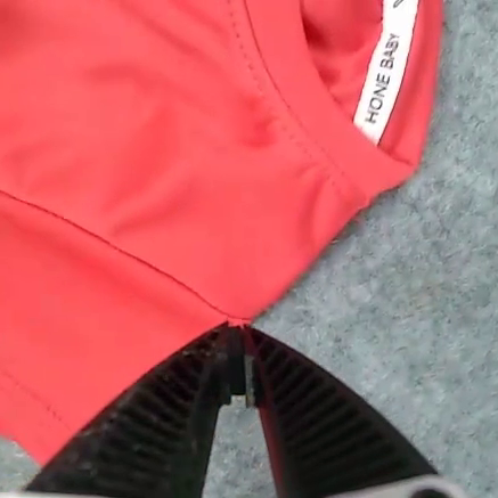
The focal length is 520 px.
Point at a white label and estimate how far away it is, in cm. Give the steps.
Location: (388, 65)
Endpoints: (369, 64), (404, 73)
Size in pixels = √((404 − 369)² + (73 − 64)²) = 36 px
Physical size ≈ 1.1 cm
Distance = focal length × physical size / size in pixels = 520 × 1.1 / 36 = 15.9 cm
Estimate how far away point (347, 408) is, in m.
0.099
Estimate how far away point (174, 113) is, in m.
0.165
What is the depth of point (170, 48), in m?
0.160
